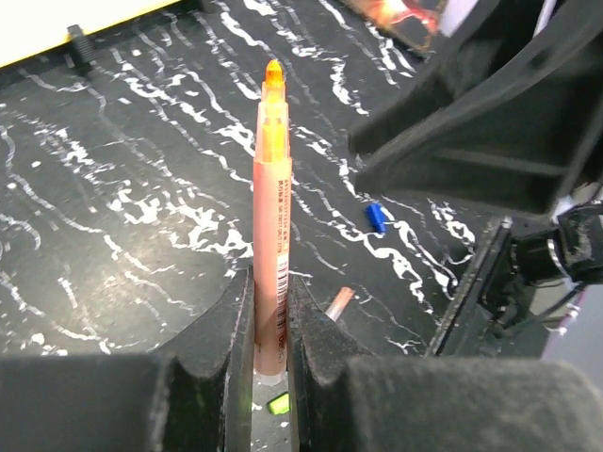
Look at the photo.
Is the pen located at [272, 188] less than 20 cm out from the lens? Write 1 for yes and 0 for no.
1
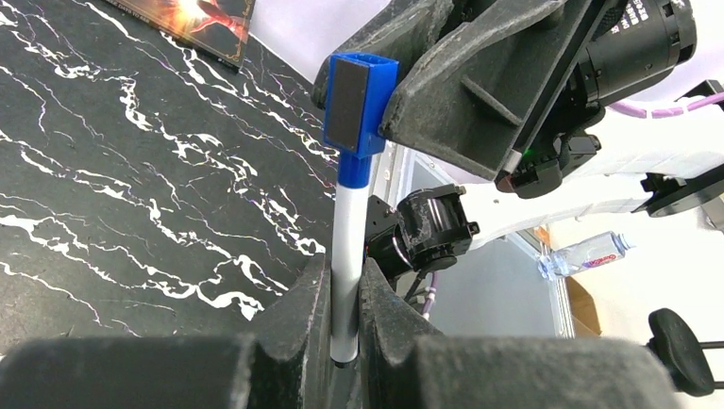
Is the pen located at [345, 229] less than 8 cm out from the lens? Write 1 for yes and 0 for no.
0
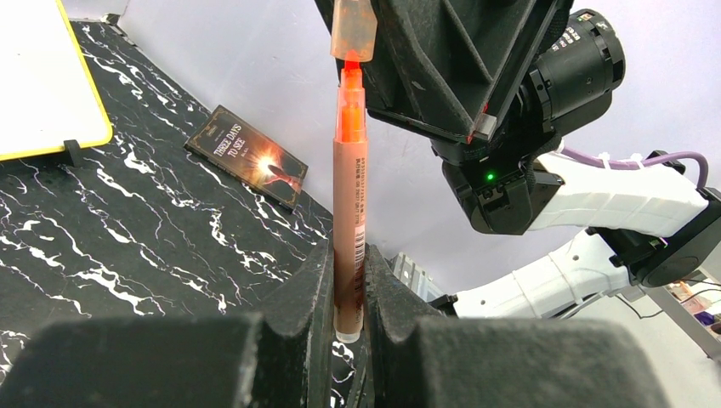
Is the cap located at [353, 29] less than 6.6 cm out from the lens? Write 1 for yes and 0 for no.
0
